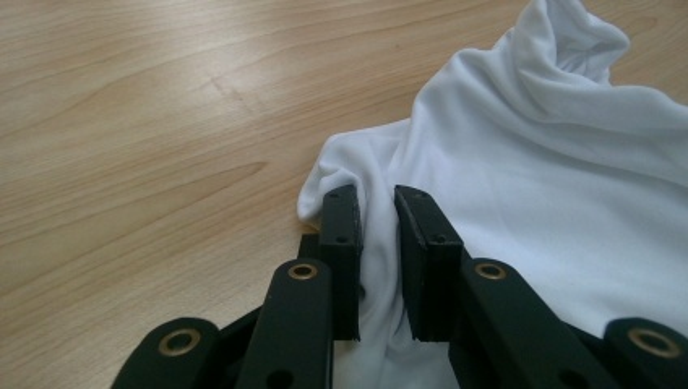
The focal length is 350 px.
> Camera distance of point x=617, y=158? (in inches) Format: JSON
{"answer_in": 5.3}
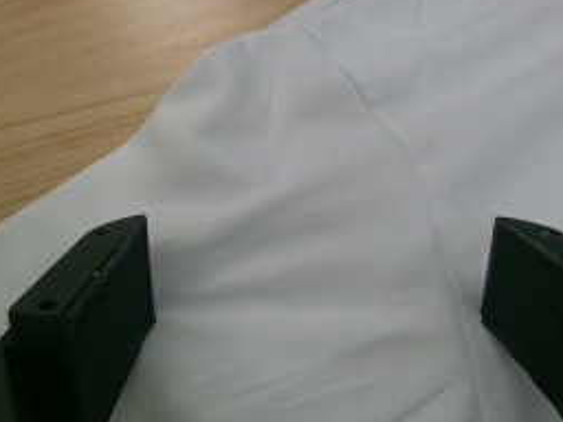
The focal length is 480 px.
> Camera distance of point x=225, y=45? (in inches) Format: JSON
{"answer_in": 5.7}
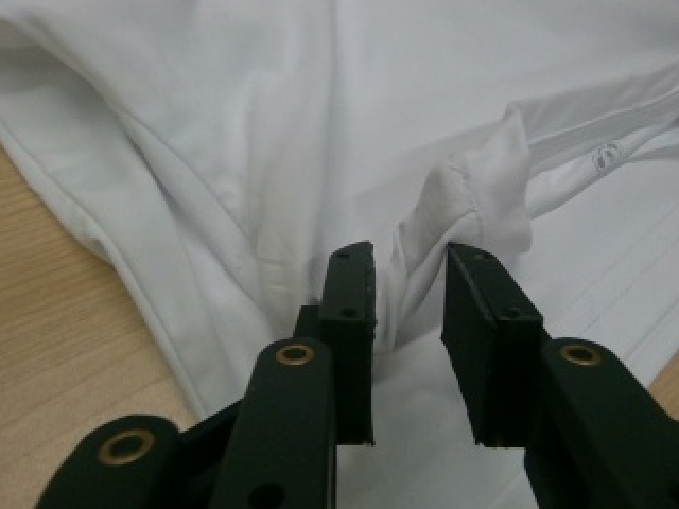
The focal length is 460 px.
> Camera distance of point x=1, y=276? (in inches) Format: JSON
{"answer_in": 4.7}
